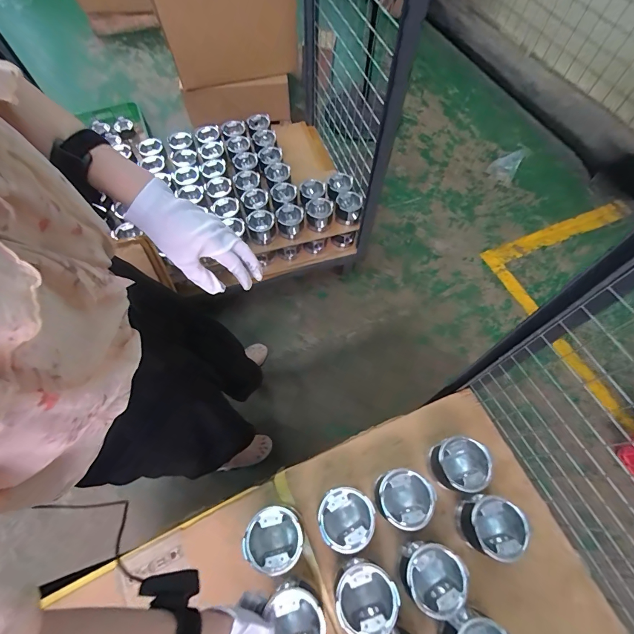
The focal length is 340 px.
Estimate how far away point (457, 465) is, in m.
0.627
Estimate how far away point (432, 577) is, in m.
0.542
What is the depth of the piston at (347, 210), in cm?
129.5
